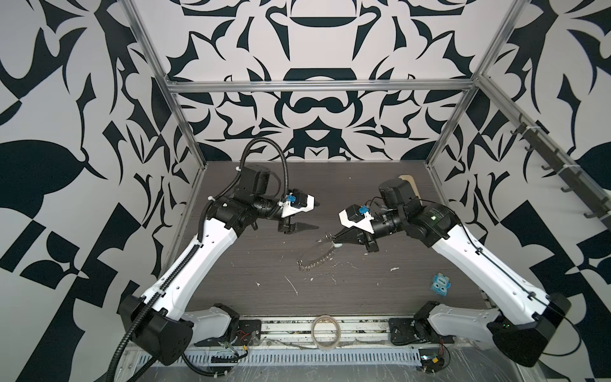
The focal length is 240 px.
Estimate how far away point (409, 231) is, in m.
0.510
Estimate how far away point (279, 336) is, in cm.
74.6
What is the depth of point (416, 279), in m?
0.871
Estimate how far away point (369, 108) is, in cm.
104.3
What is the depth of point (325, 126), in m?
1.112
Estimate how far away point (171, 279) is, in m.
0.410
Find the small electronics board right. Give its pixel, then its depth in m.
(428, 356), 0.734 m
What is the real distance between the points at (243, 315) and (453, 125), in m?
1.154
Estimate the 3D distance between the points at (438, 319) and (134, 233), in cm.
93.6
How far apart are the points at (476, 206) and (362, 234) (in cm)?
65.7
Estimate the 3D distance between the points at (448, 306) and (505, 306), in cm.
23.9
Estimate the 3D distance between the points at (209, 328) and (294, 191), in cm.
38.5
